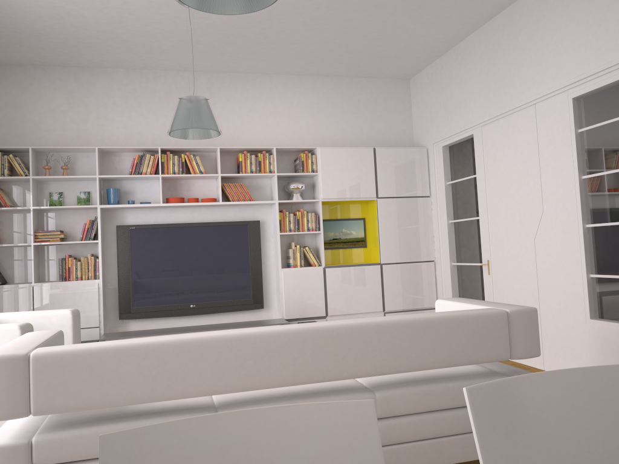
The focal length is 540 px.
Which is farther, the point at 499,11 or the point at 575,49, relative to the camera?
the point at 499,11

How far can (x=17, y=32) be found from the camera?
208 inches

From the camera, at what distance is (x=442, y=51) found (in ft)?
20.9

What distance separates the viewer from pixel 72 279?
582cm

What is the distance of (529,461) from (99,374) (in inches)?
70.5

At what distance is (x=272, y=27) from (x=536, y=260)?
344 cm

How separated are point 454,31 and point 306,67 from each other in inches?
72.9

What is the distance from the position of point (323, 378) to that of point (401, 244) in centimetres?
444

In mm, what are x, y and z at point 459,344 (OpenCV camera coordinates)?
(747, 619, 2677)

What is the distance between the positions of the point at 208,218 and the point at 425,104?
3.15 m

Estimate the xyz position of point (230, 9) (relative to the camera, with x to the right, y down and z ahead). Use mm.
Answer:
(-343, -921, 2333)

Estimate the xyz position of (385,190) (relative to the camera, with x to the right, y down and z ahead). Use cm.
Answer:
(97, -39, 676)

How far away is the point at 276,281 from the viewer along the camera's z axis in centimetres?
655

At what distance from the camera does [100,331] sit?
5.81 metres

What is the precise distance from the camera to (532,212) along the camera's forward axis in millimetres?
5027

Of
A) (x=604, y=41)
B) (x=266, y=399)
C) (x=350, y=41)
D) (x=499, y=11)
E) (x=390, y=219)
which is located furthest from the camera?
(x=390, y=219)

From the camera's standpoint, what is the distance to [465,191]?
22.6ft

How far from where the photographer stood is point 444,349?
2.66 meters

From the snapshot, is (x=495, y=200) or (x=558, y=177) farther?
(x=495, y=200)

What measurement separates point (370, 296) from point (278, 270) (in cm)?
120

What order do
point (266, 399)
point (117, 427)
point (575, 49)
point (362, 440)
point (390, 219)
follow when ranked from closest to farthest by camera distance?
point (362, 440)
point (117, 427)
point (266, 399)
point (575, 49)
point (390, 219)

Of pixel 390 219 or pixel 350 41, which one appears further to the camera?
pixel 390 219

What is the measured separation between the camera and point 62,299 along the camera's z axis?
225 inches
